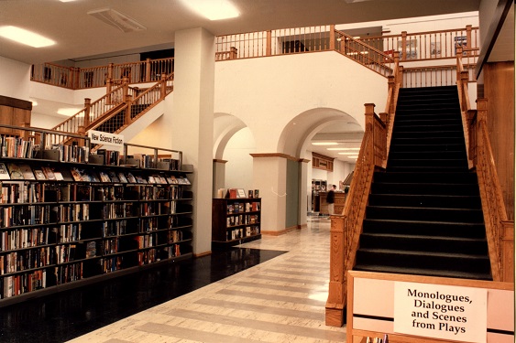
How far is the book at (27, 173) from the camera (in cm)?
519.9
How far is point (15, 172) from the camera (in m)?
5.078
